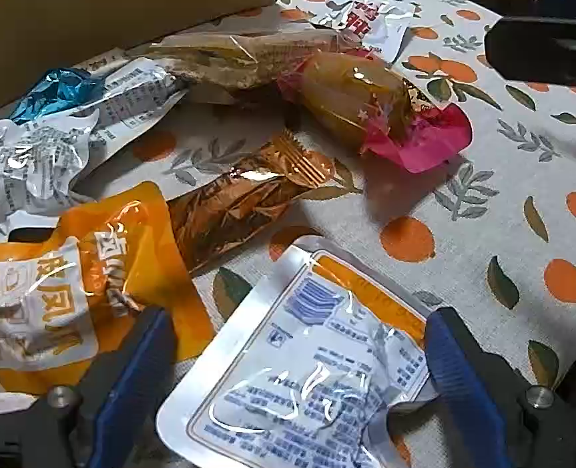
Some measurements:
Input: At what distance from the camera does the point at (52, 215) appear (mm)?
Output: 145 mm.
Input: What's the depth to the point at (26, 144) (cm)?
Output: 14.7 cm.
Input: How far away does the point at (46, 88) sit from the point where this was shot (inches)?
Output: 6.8 in.
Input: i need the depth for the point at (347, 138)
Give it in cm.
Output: 17.0 cm.
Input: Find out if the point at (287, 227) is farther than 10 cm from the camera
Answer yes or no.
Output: Yes.
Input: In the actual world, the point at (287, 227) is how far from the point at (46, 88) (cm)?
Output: 14.3 cm.
